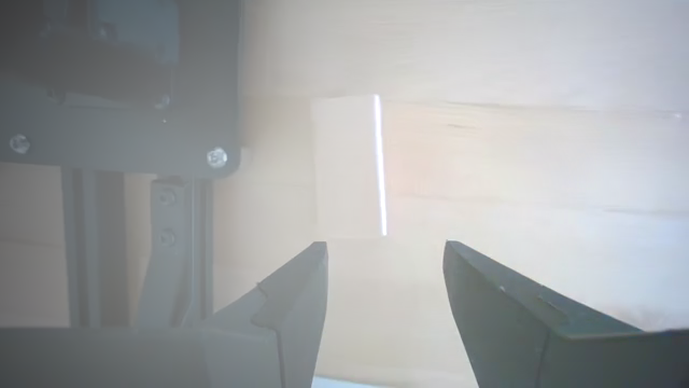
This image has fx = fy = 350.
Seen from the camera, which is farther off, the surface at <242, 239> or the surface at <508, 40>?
surface at <242, 239>
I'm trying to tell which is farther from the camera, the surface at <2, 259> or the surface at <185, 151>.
surface at <2, 259>
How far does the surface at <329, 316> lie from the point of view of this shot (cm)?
19.8
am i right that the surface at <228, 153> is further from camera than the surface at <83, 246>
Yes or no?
No.
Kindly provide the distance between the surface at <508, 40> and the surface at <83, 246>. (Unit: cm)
25.3
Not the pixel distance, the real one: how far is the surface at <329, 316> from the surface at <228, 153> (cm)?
10.5
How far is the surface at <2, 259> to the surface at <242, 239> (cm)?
18.4
